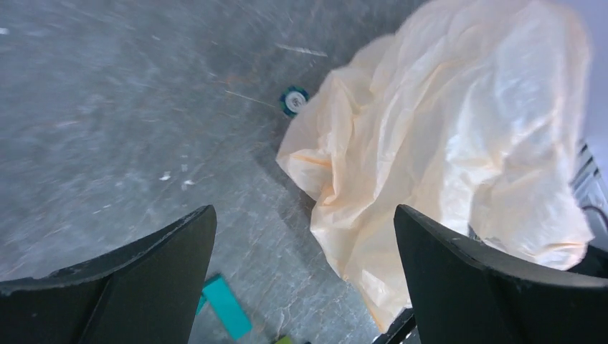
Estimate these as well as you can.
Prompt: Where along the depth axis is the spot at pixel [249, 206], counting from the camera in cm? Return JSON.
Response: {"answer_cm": 37.9}

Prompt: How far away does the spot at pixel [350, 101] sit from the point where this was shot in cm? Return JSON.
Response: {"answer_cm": 32.3}

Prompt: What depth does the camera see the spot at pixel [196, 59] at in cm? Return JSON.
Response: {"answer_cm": 35.6}

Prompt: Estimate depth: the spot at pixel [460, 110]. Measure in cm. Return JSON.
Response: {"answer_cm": 23.8}

